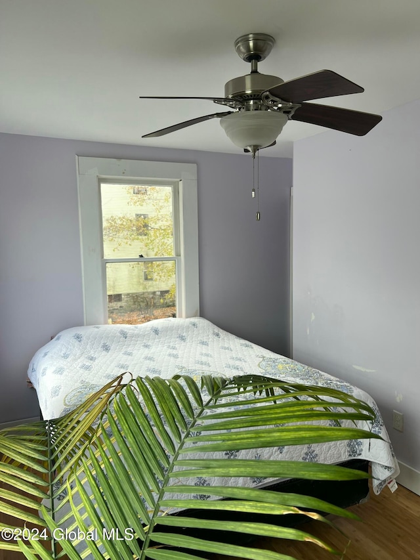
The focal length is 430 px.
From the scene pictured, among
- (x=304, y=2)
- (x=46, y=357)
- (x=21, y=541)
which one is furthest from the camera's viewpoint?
(x=46, y=357)

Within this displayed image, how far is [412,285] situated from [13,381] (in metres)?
2.86

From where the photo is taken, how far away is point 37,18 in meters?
1.51

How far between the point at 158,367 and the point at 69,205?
1497 millimetres

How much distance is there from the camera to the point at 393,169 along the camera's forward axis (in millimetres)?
2637

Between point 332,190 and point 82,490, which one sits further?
point 332,190

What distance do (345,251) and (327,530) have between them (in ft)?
5.80

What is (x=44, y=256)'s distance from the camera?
325cm

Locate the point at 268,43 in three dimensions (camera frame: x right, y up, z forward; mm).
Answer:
(236, 952, 1709)

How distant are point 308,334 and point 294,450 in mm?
1551

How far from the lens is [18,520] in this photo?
7.47ft

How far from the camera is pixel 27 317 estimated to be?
10.6 ft

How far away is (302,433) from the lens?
54 cm

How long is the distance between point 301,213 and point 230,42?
195 cm

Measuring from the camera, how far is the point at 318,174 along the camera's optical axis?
10.8ft

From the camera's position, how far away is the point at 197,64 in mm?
1927

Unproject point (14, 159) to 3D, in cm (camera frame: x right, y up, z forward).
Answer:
(-143, 88, 311)

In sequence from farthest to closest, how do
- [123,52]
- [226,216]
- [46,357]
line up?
1. [226,216]
2. [46,357]
3. [123,52]

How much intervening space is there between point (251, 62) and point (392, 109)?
129cm

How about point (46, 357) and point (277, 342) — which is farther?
point (277, 342)

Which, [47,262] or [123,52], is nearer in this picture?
[123,52]

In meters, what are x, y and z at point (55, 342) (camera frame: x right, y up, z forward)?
(-1.11, -0.45, 3.05)

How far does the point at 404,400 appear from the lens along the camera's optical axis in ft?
8.59
